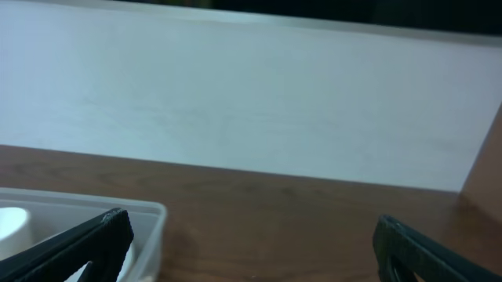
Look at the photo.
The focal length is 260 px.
Input: How far to the side of the end effector does the container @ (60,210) lie?
Output: Left: 0.245 m
Input: how far is the container in front of gripper along the direction its pointing
Output: 0.185 m
